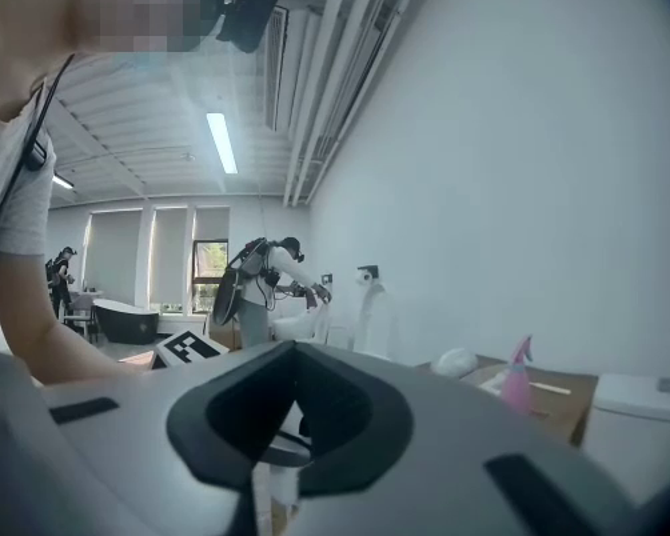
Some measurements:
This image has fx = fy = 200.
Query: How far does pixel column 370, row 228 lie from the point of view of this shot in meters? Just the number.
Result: 1.62
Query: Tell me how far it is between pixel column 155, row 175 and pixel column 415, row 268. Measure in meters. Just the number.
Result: 3.66
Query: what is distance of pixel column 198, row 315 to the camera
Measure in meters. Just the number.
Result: 2.94
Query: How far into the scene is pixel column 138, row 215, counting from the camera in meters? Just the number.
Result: 2.52
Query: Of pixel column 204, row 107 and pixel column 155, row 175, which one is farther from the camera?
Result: pixel column 155, row 175
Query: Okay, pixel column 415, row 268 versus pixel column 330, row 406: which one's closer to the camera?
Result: pixel column 330, row 406
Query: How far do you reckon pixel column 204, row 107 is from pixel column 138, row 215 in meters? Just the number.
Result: 2.58
